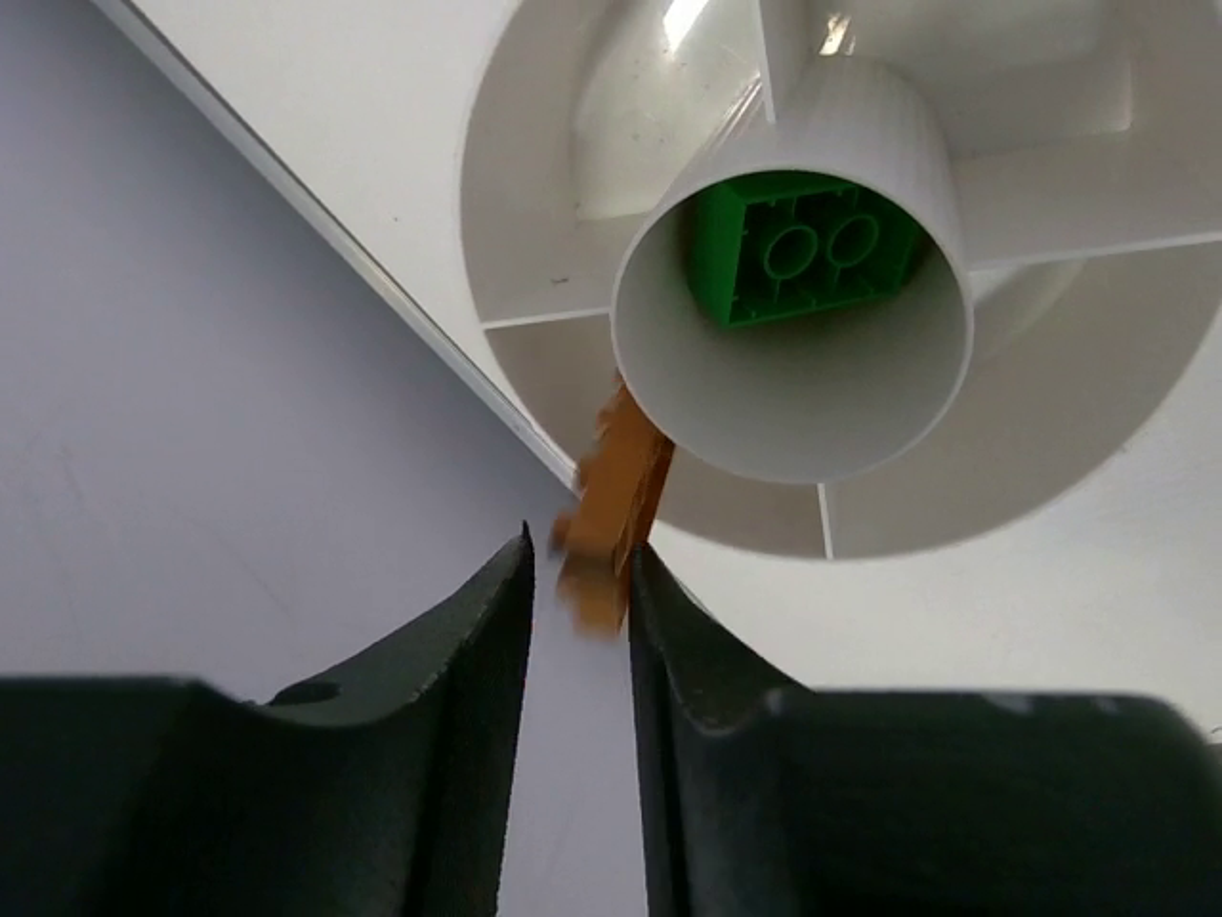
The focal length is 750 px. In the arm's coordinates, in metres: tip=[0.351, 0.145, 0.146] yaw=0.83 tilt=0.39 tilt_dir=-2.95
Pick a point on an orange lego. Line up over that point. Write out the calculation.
Orange lego: at (621, 472)
Where the gripper would land: (578, 552)
Error right in the picture ≈ 0.004 m
Error up in the picture ≈ 0.010 m
Picture right, in the arm's axes = (cos(yaw), sin(yaw)) = (cos(0.83), sin(0.83)) = (0.675, 0.738)
Picture up, in the arm's axes = (-sin(yaw), cos(yaw)) = (-0.738, 0.675)
Move = error right · picture right + error up · picture up = 0.004 · (0.675, 0.738) + 0.010 · (-0.738, 0.675) = (-0.005, 0.010) m
Target = tip + move = (0.351, 0.145) + (-0.005, 0.010) = (0.346, 0.155) m
Length of the move = √((-0.005)² + 0.010²) = 0.011 m
Lined up already (within 0.02 m)? 0.011 < 0.02, so yes
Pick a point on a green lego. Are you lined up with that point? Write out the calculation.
Green lego: at (787, 243)
Where the gripper would land: (578, 552)
Error right in the picture ≈ 0.025 m
Error up in the picture ≈ 0.042 m
Picture right, in the arm's axes = (cos(yaw), sin(yaw)) = (cos(0.83), sin(0.83)) = (0.675, 0.738)
Picture up, in the arm's axes = (-sin(yaw), cos(yaw)) = (-0.738, 0.675)
Move = error right · picture right + error up · picture up = 0.025 · (0.675, 0.738) + 0.042 · (-0.738, 0.675) = (-0.014, 0.047) m
Target = tip + move = (0.351, 0.145) + (-0.014, 0.047) = (0.337, 0.192) m
Length of the move = √((-0.014)² + 0.047²) = 0.049 m
Lined up (within 0.02 m)? 0.049 ≥ 0.02, so no
